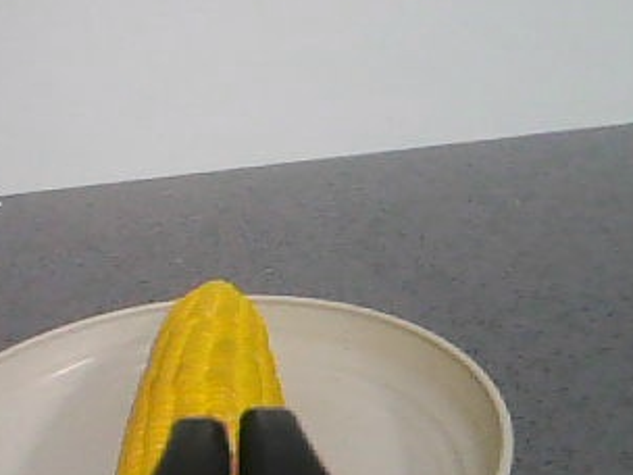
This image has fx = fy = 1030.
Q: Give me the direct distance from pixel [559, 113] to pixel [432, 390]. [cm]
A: About 39 centimeters
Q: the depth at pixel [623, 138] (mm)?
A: About 626 millimeters
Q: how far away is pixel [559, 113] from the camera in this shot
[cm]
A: About 70 centimeters
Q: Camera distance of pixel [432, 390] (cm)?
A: About 35 centimeters
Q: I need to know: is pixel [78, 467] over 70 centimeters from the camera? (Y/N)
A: N
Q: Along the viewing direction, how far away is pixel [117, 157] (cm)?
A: About 67 centimeters
